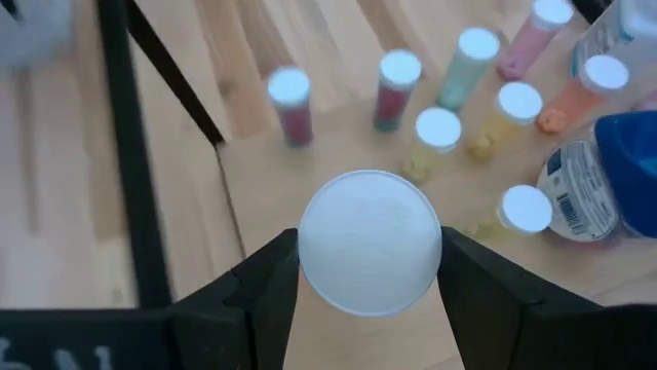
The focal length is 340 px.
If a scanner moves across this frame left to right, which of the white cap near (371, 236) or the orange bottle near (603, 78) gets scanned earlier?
The white cap.
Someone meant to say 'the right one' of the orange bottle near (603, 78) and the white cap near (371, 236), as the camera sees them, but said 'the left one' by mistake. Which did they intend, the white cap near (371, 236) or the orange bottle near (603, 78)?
The orange bottle.
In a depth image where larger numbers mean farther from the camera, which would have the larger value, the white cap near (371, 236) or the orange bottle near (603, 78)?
The orange bottle.
